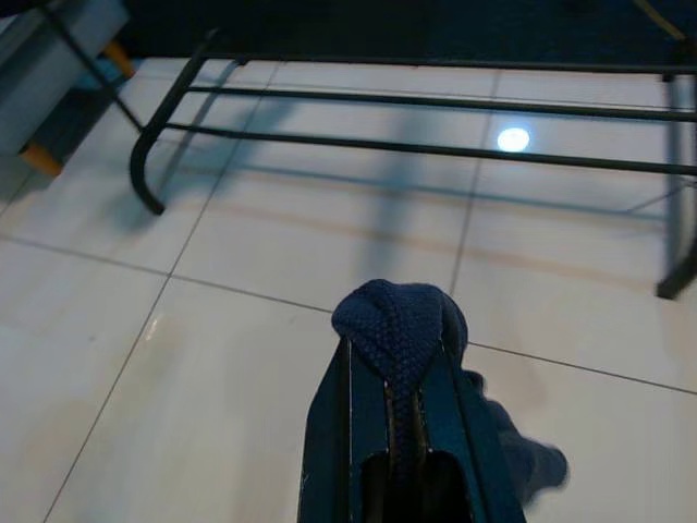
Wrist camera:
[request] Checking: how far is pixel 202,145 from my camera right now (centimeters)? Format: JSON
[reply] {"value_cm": 107.0}
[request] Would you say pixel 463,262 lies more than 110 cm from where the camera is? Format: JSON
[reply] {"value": false}
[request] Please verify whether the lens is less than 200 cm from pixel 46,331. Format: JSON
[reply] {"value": true}
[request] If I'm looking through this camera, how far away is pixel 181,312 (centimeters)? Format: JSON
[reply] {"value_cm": 86.4}
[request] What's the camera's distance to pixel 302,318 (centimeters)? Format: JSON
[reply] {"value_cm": 80.9}
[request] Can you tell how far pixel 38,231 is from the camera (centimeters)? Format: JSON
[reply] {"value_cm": 105.2}
